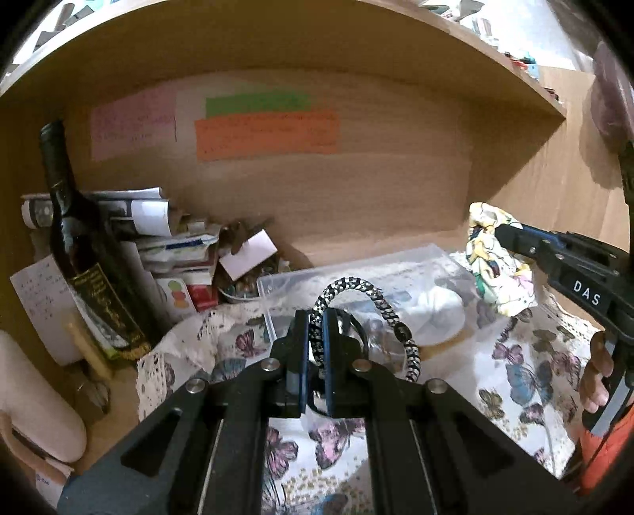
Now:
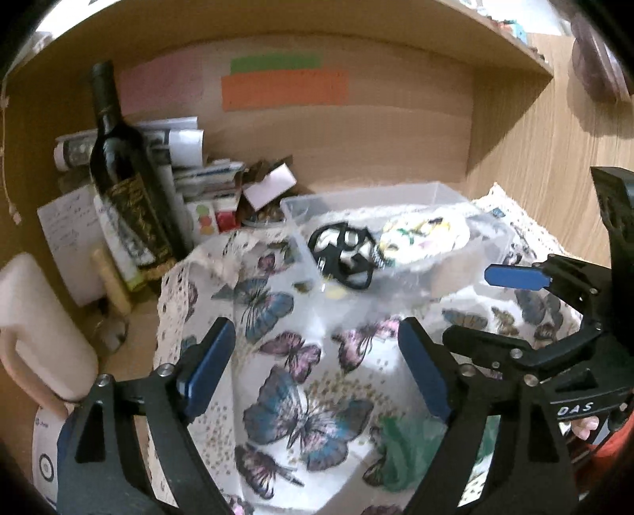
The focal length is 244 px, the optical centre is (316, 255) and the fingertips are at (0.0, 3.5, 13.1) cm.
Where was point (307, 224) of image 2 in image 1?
[288, 295]
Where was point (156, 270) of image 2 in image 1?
[131, 353]
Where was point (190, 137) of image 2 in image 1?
[154, 209]
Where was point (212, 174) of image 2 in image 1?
[182, 247]
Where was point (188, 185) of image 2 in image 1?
[156, 262]
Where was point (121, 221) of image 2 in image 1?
[89, 309]
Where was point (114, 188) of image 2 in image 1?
[76, 278]
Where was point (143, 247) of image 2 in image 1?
[114, 334]
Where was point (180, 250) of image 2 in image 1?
[154, 330]
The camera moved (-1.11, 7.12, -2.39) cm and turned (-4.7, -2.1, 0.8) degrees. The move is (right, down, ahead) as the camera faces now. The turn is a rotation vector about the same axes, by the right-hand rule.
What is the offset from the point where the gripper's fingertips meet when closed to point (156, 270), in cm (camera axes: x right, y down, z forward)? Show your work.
In image 1: (131, 353)
Lens distortion: too large to triangulate
Estimated depth ≈ 21.9 cm
Right of the camera ≈ -17.1 cm
Down from the camera ≈ 1.5 cm
Offset = (right, down, depth) - fingertips = (-17.1, 1.5, 21.9) - (0.0, 3.5, 13.1) = (-17.1, -2.0, 8.8) cm
If I closed now, would that point be between the fingertips? no
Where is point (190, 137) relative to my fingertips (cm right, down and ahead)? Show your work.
In image 1: (154, 209)
Lens distortion: too large to triangulate
Estimated depth ≈ 21.8 cm
Right of the camera ≈ -13.8 cm
Down from the camera ≈ -13.0 cm
Offset = (right, down, depth) - fingertips = (-13.8, -13.0, 21.8) - (0.0, 3.5, 13.1) = (-13.8, -16.5, 8.7) cm
If I closed now, would that point be between the fingertips? no
